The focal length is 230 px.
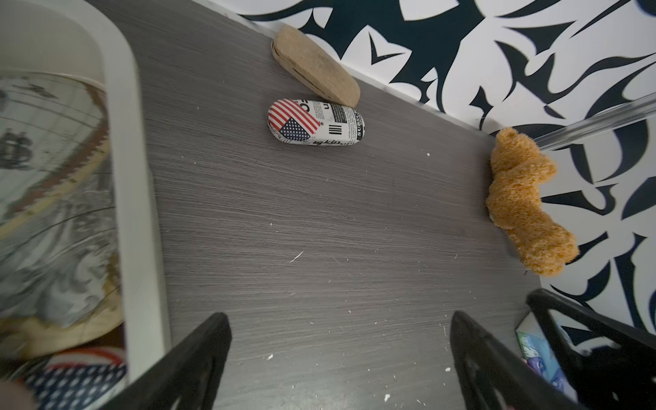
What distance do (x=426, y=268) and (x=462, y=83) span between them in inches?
15.31

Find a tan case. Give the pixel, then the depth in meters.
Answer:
[314, 67], 0.368 meters

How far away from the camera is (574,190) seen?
61.4cm

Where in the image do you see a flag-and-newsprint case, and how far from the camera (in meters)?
(316, 123), 0.341 meters

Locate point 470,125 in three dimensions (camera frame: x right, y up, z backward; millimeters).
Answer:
(375, 185, -632)

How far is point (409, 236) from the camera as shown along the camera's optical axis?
43.3cm

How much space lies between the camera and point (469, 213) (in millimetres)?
533

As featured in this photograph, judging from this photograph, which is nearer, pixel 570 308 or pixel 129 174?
pixel 129 174

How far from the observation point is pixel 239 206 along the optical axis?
0.306m

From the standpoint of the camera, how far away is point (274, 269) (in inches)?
12.14

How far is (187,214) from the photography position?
0.276m

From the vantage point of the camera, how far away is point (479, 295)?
1.595ft

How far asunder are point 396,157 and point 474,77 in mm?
247

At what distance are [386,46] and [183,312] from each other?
506 mm

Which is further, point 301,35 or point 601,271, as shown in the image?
point 601,271

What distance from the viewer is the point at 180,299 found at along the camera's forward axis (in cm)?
25.6

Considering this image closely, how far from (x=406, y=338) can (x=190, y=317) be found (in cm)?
32.0

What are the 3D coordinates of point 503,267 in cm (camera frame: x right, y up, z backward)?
(40.1, -15.6, -54.5)

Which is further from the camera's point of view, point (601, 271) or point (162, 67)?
point (601, 271)
